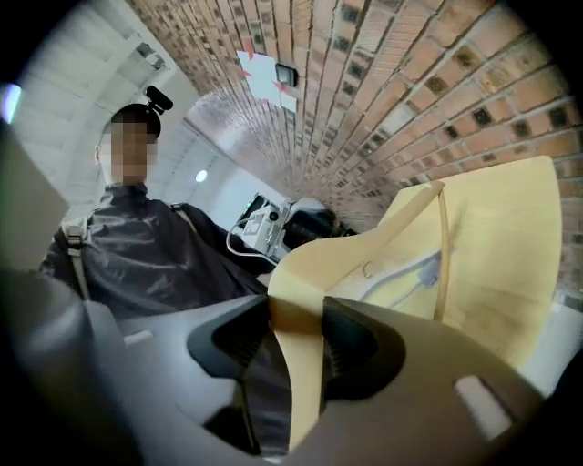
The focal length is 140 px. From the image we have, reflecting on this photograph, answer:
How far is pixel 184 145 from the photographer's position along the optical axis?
3630 mm

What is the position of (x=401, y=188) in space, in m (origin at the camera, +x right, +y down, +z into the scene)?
(0.516, -0.206, 0.563)

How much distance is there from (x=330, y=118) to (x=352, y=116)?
4.41 inches

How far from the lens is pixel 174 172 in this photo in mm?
3931

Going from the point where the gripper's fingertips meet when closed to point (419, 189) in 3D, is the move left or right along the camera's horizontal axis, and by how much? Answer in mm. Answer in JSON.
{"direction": "right", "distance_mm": 492}

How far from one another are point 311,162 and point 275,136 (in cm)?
35.3

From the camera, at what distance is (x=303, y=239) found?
0.799 ft

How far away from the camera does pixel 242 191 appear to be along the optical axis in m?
5.395

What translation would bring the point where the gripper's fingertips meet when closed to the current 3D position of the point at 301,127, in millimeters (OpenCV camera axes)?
(42, -622, 551)

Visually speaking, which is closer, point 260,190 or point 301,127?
point 301,127

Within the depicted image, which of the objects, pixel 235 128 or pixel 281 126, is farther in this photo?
pixel 235 128

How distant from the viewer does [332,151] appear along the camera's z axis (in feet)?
2.279

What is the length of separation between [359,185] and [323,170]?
0.303m

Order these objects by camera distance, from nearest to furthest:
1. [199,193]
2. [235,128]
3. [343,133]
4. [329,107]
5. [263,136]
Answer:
[329,107]
[343,133]
[263,136]
[235,128]
[199,193]

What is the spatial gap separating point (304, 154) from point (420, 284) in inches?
40.06

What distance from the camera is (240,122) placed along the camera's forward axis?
1.028 meters

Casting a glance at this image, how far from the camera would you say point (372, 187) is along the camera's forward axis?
29.73 inches

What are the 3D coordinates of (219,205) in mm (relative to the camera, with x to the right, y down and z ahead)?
(-3325, -1121, 5510)

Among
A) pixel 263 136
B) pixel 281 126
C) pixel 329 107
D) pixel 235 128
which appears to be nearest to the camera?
pixel 329 107

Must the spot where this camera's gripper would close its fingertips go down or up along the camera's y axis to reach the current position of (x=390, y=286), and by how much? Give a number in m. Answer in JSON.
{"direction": "down", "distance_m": 0.098}

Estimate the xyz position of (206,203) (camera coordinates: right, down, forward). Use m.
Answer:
(-3.973, -1.230, 5.472)

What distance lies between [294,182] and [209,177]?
5.113 metres

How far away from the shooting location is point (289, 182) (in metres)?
2.248

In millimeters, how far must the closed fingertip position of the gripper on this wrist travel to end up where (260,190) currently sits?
5695

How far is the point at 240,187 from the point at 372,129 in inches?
226.98

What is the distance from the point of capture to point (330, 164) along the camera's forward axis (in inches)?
33.48
